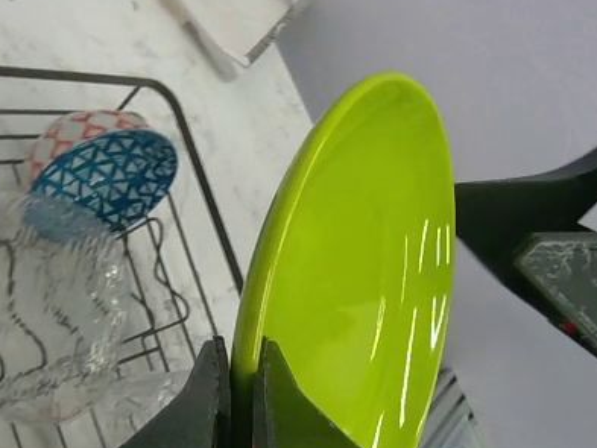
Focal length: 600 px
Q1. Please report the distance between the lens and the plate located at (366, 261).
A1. 0.213 m

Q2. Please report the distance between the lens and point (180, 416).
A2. 0.090 m

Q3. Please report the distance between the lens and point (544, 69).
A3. 0.713 m

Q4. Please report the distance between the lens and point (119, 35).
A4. 0.600 m

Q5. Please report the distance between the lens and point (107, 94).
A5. 0.560 m

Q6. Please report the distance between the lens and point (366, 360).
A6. 0.218 m

